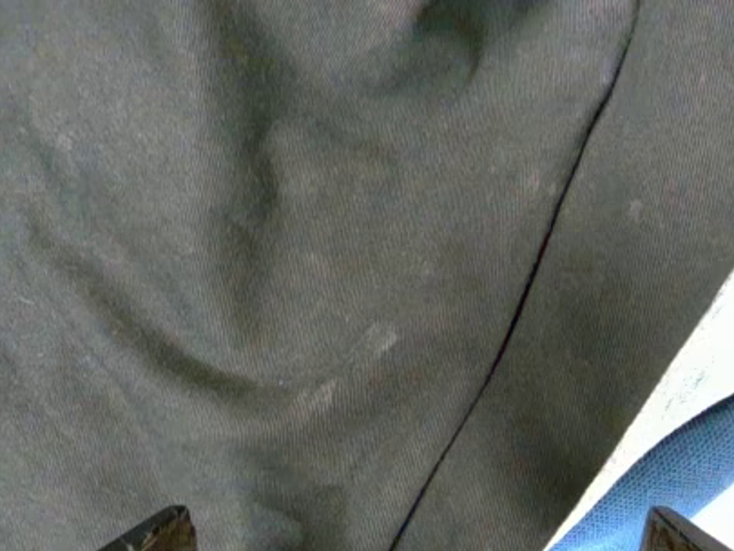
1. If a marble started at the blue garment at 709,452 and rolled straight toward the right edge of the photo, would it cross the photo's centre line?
No.
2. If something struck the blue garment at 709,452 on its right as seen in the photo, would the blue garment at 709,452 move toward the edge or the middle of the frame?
The middle.
